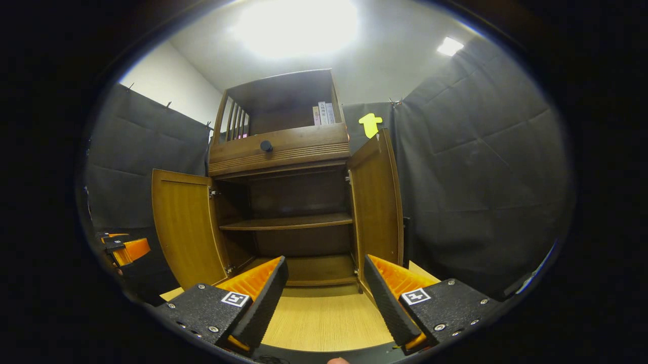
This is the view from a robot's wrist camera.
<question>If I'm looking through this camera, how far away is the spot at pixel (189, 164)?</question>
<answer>Around 1046mm.</answer>
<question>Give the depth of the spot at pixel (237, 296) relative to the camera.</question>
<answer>Close to 63mm.</answer>
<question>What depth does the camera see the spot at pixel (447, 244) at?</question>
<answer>637mm or so.</answer>
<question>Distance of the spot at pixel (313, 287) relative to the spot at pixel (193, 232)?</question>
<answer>Looks like 577mm.</answer>
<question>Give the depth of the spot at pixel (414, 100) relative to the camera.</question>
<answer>Looks like 913mm.</answer>
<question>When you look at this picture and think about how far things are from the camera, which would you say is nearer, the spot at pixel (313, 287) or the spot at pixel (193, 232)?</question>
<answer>Pretty sure it's the spot at pixel (193, 232).</answer>
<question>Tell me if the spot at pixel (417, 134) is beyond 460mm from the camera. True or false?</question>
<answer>True.</answer>
